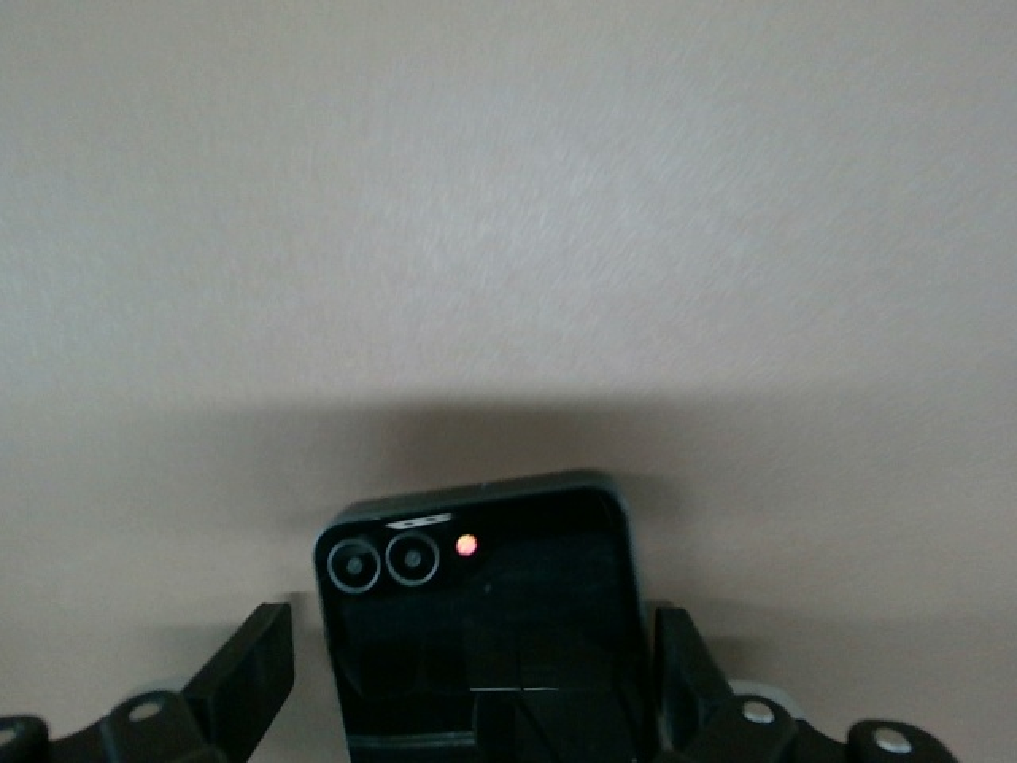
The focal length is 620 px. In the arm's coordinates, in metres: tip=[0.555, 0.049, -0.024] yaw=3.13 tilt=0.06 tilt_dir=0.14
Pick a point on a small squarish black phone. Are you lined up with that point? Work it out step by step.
Small squarish black phone: pixel (477, 620)
Where the gripper would land: (474, 621)
Offset right in the image ≈ 0.005 m
Offset up in the image ≈ 0.015 m
Image right, in the arm's axes = (cos(yaw), sin(yaw)) = (cos(3.13), sin(3.13)) = (-1.000, 0.012)
Image up, in the arm's axes = (-sin(yaw), cos(yaw)) = (-0.012, -1.000)
Move = offset right * image right + offset up * image up = 0.005 * (-1.000, 0.012) + 0.015 * (-0.012, -1.000) = (-0.005, -0.015) m
New position = tip + move = (0.555, 0.049) + (-0.005, -0.015) = (0.550, 0.034) m
Length of the move = sqrt((-0.005)^2 + (-0.015)^2) = 0.016 m
Lined up (within 0.02 m)? 0.016 < 0.02, so yes
